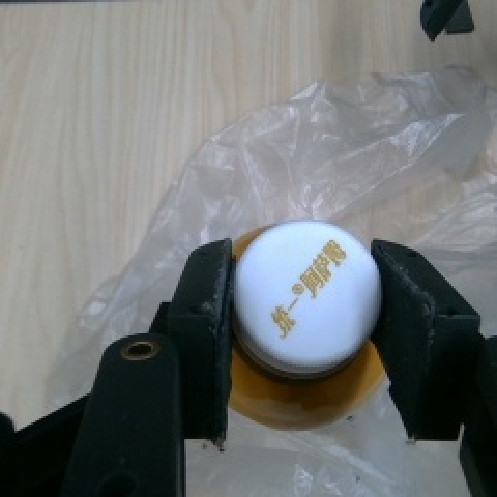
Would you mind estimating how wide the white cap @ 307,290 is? ~0.030m
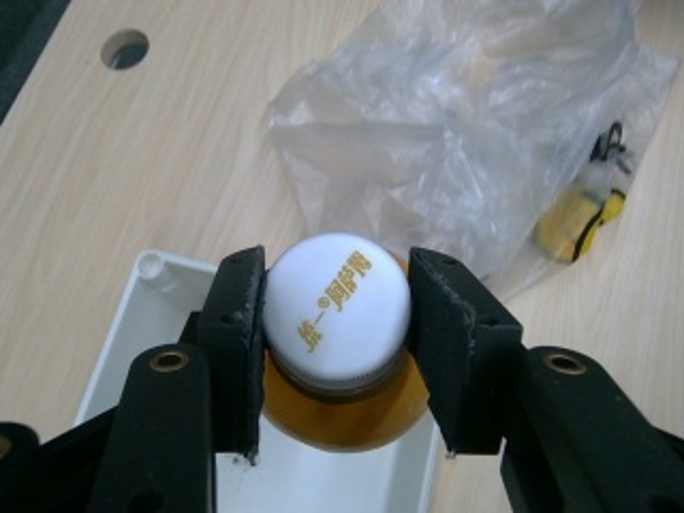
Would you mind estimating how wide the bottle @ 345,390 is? ~0.027m
